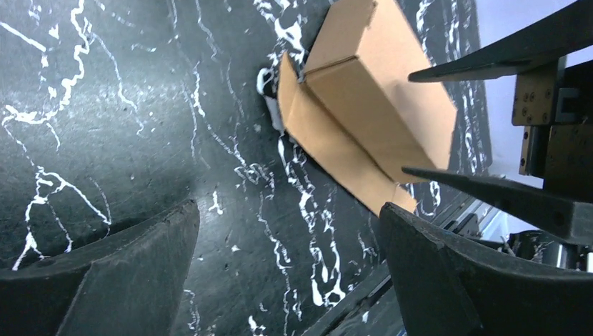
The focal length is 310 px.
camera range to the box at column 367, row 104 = 25.3 cm
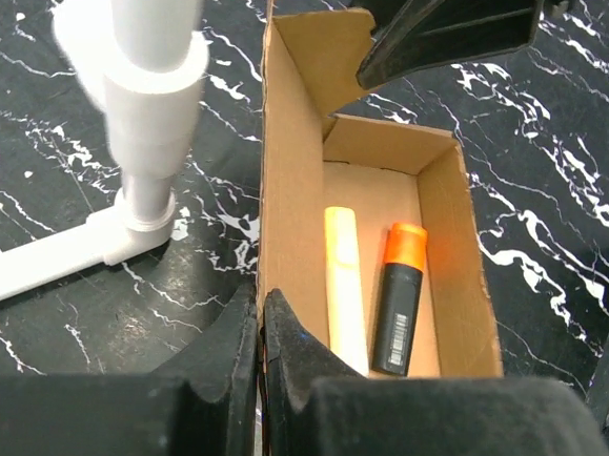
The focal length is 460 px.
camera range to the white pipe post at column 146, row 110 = 14.2 cm
